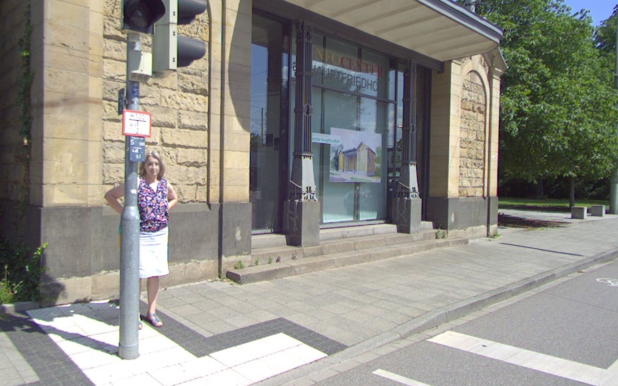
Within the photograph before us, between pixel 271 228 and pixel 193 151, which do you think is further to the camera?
pixel 271 228

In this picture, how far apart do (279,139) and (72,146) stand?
13.4 feet

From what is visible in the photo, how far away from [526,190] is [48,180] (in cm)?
4679

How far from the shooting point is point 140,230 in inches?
170

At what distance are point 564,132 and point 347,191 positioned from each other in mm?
11152

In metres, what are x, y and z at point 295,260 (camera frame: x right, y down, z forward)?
(-0.22, 1.00, 7.20)

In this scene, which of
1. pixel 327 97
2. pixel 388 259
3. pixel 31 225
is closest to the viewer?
pixel 31 225

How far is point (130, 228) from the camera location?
4311mm

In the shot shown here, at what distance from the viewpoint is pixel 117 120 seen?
5.29 m

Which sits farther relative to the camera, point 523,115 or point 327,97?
point 523,115

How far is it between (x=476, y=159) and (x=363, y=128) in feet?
13.1

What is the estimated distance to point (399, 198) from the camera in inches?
409

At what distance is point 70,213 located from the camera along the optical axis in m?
4.77

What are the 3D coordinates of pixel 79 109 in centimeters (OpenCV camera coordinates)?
(-249, -87, 483)

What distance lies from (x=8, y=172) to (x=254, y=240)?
11.7ft

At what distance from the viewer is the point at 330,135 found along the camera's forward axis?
29.5ft

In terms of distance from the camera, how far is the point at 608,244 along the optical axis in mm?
12721

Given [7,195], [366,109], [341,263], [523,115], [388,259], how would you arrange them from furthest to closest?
[523,115]
[366,109]
[388,259]
[341,263]
[7,195]

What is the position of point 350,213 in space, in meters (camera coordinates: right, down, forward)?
(0.82, 0.41, 9.83)

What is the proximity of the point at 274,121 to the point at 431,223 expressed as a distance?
15.6 ft

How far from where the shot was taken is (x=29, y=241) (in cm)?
487

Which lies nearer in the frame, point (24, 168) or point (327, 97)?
point (24, 168)

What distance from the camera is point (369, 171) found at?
9.95m
